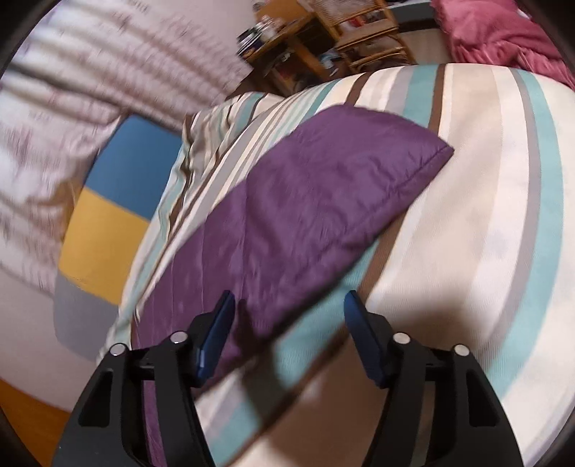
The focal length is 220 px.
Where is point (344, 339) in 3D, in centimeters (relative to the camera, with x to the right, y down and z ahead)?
(3.1, 5.5, 11.1)

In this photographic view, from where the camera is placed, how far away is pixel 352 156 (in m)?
0.140

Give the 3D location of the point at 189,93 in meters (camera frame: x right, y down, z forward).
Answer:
(-0.482, -0.723, 0.834)

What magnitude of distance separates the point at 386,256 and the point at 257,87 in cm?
141.2

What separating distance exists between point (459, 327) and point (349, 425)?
2.98 inches

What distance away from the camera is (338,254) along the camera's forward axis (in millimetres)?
121

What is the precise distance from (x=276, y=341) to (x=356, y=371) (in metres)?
0.061

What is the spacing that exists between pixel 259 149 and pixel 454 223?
0.234 metres

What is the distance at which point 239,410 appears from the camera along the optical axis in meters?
0.137

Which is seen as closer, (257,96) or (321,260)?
(321,260)

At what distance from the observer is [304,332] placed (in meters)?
0.131

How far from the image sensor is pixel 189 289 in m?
0.205

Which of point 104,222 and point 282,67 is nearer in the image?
point 104,222

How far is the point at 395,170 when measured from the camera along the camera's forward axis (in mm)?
115

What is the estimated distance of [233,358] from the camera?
14.7cm

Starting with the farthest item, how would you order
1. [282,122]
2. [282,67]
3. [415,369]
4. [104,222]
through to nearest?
[282,67], [104,222], [282,122], [415,369]

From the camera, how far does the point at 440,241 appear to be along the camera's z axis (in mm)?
96
